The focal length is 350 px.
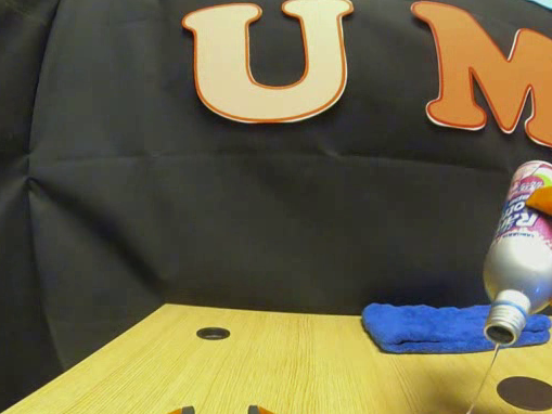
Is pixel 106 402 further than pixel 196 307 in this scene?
No

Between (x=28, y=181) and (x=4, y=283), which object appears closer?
(x=4, y=283)

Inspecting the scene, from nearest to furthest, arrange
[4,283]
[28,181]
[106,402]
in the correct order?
1. [106,402]
2. [4,283]
3. [28,181]

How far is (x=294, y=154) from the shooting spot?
0.613 meters

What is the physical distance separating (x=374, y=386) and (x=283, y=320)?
279 mm

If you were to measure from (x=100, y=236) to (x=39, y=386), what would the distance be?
39.9cm

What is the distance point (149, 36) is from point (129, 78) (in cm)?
11.8

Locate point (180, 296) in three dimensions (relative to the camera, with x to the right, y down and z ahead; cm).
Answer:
(-19.0, 20.1, 65.2)

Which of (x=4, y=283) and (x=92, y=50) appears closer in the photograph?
(x=4, y=283)

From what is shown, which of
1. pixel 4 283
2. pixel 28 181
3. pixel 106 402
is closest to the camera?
pixel 106 402

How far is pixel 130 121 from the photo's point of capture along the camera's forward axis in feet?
2.025

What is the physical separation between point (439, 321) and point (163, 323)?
0.504 m

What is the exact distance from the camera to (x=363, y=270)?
24.48 inches

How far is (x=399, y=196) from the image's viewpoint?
23.58 inches

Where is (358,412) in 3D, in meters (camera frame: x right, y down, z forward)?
(0.100, 0.240, 0.303)

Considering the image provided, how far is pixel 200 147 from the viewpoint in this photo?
62.4 centimetres

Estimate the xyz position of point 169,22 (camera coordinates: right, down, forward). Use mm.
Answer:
(-191, -453, 610)

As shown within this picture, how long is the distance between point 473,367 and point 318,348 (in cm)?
25.2

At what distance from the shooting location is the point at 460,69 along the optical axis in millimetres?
533

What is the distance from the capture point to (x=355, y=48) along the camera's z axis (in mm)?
576

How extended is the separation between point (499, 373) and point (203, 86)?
0.731 meters

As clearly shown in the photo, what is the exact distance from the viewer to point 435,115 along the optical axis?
22.30 inches

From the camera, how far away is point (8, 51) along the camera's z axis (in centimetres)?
46.3
